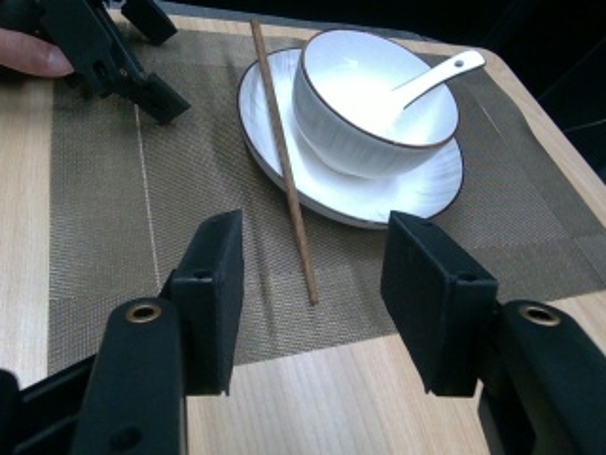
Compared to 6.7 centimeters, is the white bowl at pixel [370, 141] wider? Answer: Yep
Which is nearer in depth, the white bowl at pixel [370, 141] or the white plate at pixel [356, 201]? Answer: The white bowl is nearer.
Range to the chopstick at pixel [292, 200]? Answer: Depth: 24.7 centimeters.
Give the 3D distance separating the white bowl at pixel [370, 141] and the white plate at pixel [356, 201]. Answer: Looks like 6.6 centimeters.
